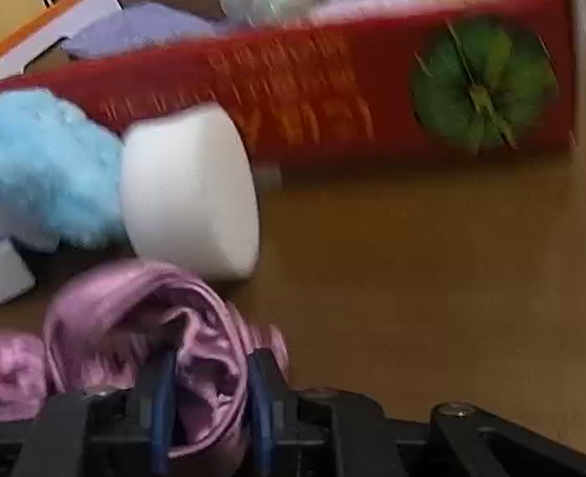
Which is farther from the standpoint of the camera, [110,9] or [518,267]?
[110,9]

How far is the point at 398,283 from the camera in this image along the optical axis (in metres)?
0.21

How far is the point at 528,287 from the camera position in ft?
0.63

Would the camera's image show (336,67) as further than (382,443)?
Yes

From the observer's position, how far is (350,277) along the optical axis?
8.54 inches

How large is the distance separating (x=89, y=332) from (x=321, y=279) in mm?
102

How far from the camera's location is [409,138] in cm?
25.3

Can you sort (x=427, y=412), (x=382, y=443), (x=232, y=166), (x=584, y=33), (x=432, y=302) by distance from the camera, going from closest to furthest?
1. (x=382, y=443)
2. (x=427, y=412)
3. (x=432, y=302)
4. (x=232, y=166)
5. (x=584, y=33)

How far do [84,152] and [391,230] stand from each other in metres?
0.12

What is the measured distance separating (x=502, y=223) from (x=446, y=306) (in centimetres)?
4.6

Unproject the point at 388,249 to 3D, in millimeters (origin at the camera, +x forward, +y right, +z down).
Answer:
(223, 34, 4)

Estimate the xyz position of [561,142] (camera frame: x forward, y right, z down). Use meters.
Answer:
(0.239, 0.112, -0.039)

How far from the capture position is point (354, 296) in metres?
0.21

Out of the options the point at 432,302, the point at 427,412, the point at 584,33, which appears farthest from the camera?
the point at 584,33

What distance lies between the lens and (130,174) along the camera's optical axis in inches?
8.18

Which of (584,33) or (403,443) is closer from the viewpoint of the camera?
(403,443)

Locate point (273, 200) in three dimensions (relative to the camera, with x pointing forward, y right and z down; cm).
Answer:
(26.5, -0.8, -1.6)

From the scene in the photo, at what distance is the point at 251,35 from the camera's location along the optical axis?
237 millimetres

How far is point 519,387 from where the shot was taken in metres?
0.16

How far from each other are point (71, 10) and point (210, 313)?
0.38 m

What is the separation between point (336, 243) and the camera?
23.3 centimetres

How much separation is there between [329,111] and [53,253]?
14.0cm
